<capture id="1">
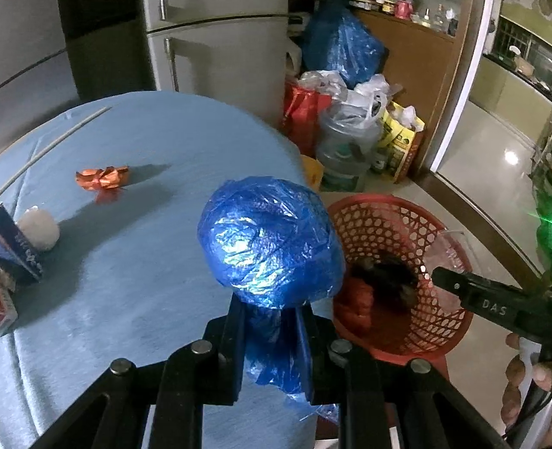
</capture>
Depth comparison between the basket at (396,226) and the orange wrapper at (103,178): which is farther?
It would be the basket.
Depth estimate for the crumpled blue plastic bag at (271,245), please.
Looks like 104 mm.
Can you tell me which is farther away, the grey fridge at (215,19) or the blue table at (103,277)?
The grey fridge, I'd say.
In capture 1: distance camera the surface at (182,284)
Roughly 212 mm.
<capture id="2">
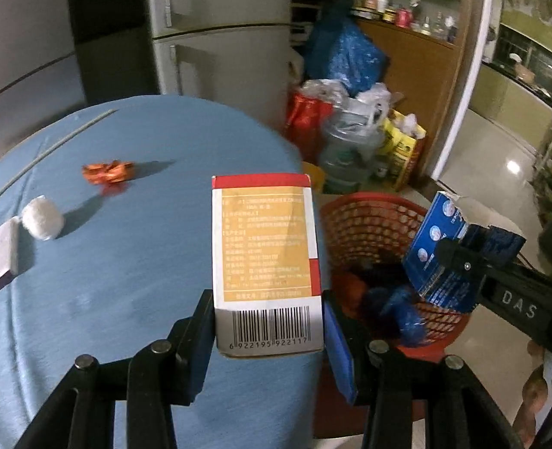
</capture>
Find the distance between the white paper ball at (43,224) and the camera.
Roughly 210 mm from the viewpoint.
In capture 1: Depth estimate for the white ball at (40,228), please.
Roughly 204 mm.
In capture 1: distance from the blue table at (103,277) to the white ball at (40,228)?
It comes to 104 mm.
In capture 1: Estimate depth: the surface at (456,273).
That's 194 mm.
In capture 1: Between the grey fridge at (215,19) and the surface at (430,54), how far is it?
Roughly 917 mm.
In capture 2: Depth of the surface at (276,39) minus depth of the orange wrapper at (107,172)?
Something like 538 mm.
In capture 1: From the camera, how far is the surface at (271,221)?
Roughly 107 mm.
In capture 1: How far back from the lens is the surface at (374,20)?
959 mm.
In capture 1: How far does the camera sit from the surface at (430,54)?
855 mm from the camera.
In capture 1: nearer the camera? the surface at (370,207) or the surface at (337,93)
It's the surface at (370,207).
